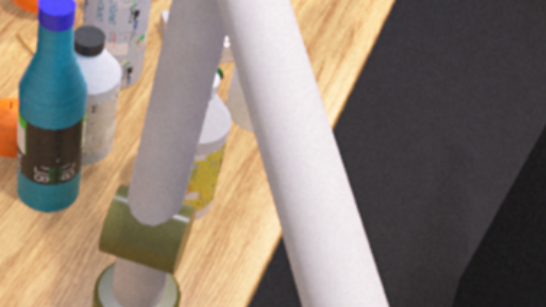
Does the spot at pixel (209,161) sit beyond the 200cm mark from the camera? Reply YES or NO.
NO
What's nearer the camera in this picture, the bottle at (51,112) or the jar at (120,5)?
bottle
Please estimate how far the spot at pixel (5,125) lies from the jar at (120,5). (in cm) Just the number.
16.5
Which is at a greater distance from the camera, the spot at pixel (126,38) or the spot at pixel (54,52)?
spot at pixel (126,38)
Please estimate how far the bottle at (51,112) lies from the spot at pixel (54,52). (in cm) Just the number.
5.7
Give me the range from the camera to the spot at pixel (310,297). (in cm) Just the number.
52.2
Compute the depth of the spot at pixel (184,74) in camera coordinates. (in cm) Just the number.
69.8
Estimate the distance between the camera and the spot at pixel (10,38). (in cm) Just the number.
108.4
